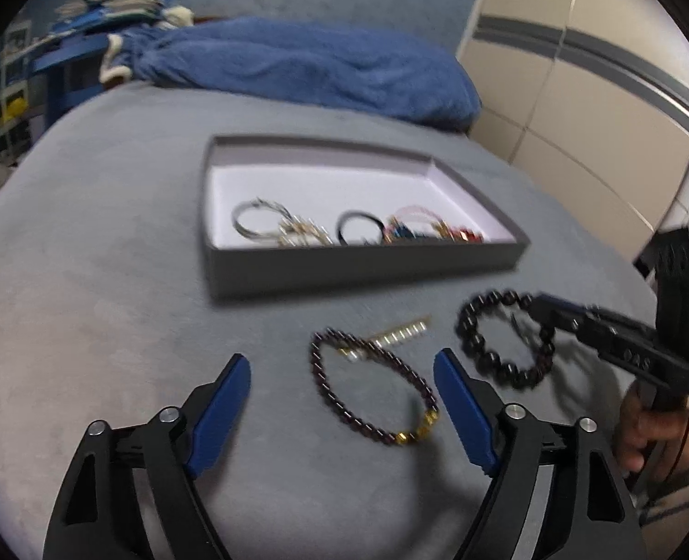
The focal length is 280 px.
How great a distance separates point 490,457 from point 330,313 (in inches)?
4.63

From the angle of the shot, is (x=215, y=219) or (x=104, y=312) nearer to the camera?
(x=104, y=312)

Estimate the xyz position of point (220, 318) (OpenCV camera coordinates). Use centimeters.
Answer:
(-6.5, 2.0, 13.8)

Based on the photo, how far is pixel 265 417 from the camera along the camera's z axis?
0.354 ft

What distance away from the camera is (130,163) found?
9.34 inches

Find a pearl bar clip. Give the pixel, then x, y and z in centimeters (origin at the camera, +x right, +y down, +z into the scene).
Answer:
[401,336], at (3.3, 3.3, 16.0)

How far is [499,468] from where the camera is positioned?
52mm

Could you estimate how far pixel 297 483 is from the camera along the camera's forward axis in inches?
3.54

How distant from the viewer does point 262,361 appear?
128 millimetres

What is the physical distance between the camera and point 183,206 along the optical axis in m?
0.20

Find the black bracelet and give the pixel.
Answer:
(504, 374)

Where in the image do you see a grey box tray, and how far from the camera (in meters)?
(366, 264), 0.168 meters

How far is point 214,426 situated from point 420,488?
9.1cm

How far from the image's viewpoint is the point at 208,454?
0.212 feet

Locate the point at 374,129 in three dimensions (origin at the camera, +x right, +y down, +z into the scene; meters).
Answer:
(0.070, -0.348, 0.588)

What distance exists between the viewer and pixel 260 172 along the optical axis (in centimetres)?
26.7

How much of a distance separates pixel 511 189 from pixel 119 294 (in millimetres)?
720

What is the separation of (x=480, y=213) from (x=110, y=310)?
1.196 ft

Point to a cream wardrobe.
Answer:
(596, 94)

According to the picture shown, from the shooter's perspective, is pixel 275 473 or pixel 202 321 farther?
pixel 202 321

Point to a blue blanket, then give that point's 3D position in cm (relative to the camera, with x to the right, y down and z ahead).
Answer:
(297, 66), at (-15.0, -69.3, 72.0)

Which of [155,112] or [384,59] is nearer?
[155,112]

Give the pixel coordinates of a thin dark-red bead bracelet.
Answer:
(327, 393)
